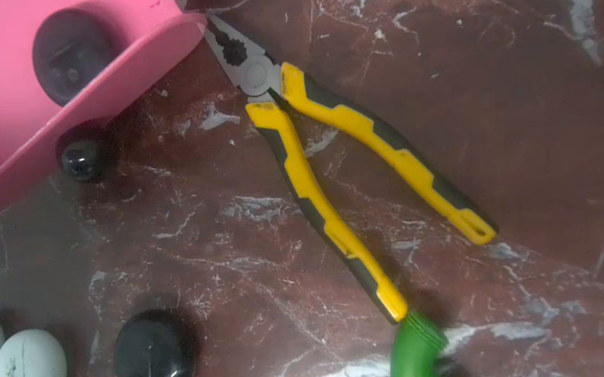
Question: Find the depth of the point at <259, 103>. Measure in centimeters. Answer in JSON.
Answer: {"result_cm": 21.7}

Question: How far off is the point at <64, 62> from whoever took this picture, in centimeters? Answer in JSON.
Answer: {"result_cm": 20.8}

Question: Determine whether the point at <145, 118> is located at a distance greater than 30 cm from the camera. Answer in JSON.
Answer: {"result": false}

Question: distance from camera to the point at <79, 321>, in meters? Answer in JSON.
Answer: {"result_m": 0.263}

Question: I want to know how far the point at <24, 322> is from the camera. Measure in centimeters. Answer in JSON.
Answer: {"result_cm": 27.7}

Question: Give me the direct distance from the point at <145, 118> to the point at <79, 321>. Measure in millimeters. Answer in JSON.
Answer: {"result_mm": 130}

